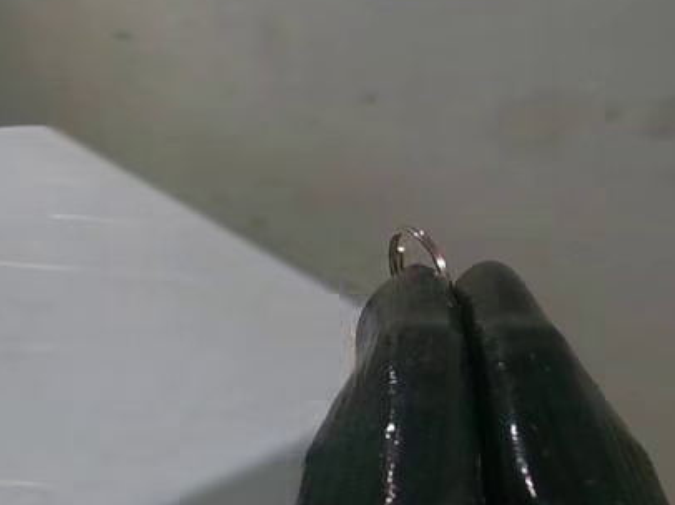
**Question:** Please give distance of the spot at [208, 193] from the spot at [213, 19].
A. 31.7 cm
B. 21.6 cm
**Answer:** B

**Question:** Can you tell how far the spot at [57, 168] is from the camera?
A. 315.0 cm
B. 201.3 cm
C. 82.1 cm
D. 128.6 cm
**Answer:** C

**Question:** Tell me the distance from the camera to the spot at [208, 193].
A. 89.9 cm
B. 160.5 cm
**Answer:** A

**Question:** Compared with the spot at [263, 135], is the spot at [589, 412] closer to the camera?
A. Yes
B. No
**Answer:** A

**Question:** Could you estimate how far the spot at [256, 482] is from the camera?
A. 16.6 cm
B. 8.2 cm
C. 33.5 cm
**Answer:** C

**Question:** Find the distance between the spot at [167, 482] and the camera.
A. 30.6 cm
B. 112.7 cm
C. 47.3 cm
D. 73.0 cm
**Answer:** A

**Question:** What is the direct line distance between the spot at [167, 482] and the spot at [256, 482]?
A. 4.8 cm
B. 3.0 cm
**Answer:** A

